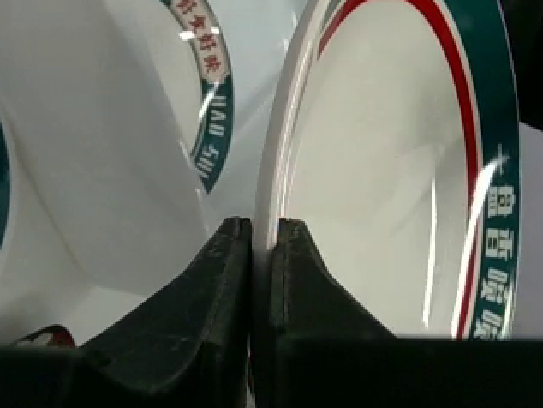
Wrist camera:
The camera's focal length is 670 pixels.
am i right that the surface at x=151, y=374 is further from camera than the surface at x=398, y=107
No
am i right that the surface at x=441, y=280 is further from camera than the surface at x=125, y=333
Yes
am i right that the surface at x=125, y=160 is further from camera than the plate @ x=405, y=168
Yes
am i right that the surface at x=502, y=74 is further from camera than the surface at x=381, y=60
Yes
